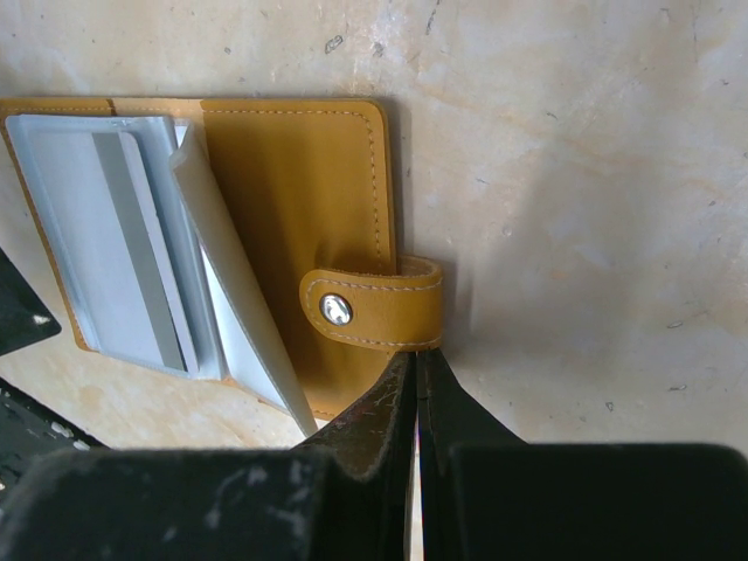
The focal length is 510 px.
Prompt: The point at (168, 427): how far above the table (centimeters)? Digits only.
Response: 0.0

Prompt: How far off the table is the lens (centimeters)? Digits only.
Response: 12.0

